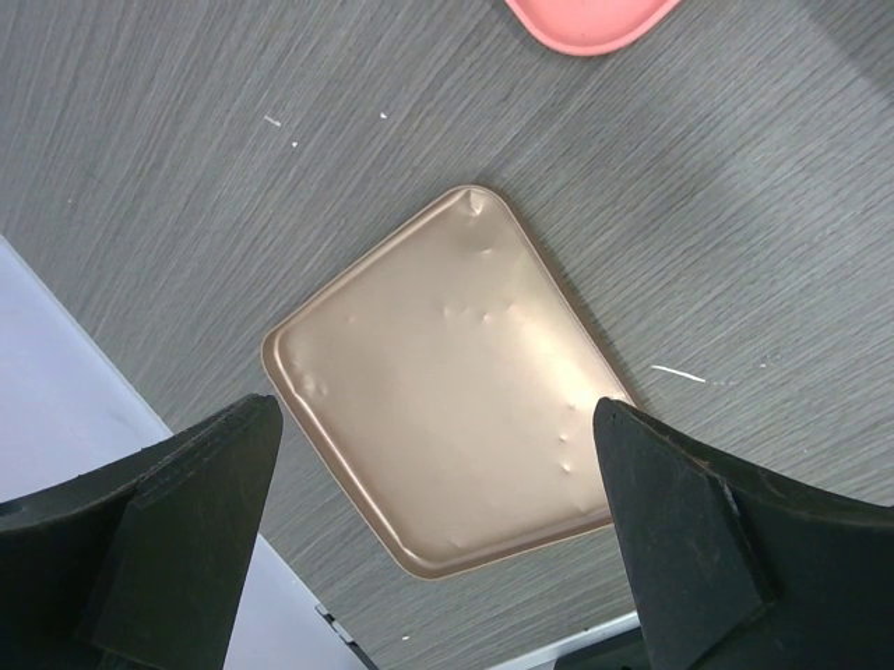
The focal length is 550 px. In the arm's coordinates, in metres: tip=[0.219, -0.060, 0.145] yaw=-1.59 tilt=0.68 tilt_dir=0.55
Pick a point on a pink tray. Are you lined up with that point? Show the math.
Pink tray: pixel (573, 27)
Where the gripper would land if lowered straight down: (547, 297)
Gap right in the image ≈ 0.006 m
Gap up in the image ≈ 0.115 m
Image right, in the arm's axes = (cos(yaw), sin(yaw)) = (cos(-1.59), sin(-1.59)) = (-0.019, -1.000)
Image up, in the arm's axes = (-sin(yaw), cos(yaw)) = (1.000, -0.019)
Move = gap right × image right + gap up × image up = 0.006 × (-0.019, -1.000) + 0.115 × (1.000, -0.019) = (0.115, -0.008) m
Target = tip + move = (0.219, -0.060) + (0.115, -0.008) = (0.334, -0.068) m
Distance to move = √(0.115² + (-0.008)²) = 0.115 m
Lined up (within 0.02 m)? 0.115 ≥ 0.02, so no
